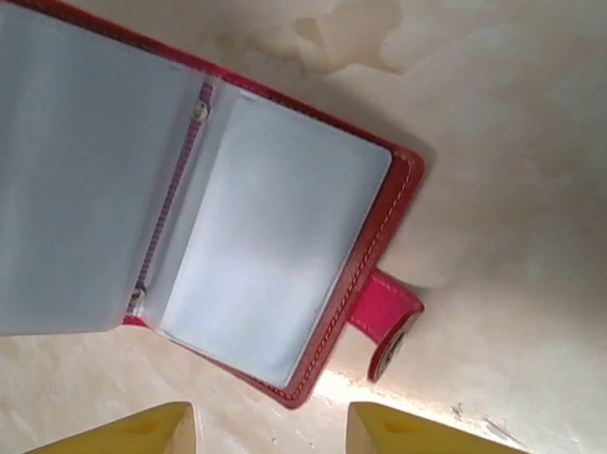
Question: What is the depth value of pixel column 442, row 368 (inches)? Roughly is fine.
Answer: 6 in

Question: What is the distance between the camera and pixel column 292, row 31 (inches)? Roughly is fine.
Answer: 7 in

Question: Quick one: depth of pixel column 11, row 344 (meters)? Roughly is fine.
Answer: 0.27 m

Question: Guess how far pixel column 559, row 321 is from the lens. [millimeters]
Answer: 144 mm

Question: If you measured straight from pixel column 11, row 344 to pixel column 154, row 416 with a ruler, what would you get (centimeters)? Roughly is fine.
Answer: 24 cm

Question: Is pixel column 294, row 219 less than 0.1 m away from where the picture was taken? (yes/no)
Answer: No

